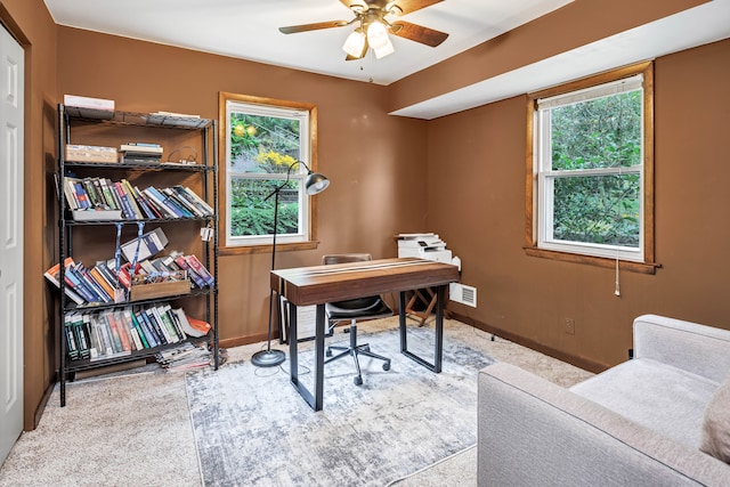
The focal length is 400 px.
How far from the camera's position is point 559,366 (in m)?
3.10

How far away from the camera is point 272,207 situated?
3725 mm

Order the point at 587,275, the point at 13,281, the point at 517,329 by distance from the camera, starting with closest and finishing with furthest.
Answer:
the point at 13,281 → the point at 587,275 → the point at 517,329

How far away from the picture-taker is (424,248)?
413cm

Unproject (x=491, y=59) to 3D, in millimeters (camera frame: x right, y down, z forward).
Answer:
(941, -1371, 3010)

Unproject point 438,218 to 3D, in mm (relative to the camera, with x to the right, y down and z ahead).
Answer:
(817, -279, 4477)

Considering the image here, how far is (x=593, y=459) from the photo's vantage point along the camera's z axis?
3.51ft

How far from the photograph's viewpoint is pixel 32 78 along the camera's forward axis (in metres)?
2.20

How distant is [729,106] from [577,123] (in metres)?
0.97

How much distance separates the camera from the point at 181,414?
2377 millimetres

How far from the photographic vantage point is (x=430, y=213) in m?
4.59

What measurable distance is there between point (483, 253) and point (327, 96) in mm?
2142

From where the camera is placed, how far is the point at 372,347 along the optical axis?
11.5 ft

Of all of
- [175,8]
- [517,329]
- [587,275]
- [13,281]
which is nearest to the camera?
[13,281]

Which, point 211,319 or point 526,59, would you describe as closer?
point 526,59

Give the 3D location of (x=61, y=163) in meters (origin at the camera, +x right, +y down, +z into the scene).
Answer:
(-1.83, -0.48, 2.43)

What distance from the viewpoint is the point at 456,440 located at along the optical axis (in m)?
2.11

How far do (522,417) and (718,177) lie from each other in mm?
2142

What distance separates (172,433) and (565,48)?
3224 millimetres

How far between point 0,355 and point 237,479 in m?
1.24

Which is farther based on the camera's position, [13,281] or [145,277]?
[145,277]

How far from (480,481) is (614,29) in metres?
2.43

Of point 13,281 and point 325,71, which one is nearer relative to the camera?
point 13,281
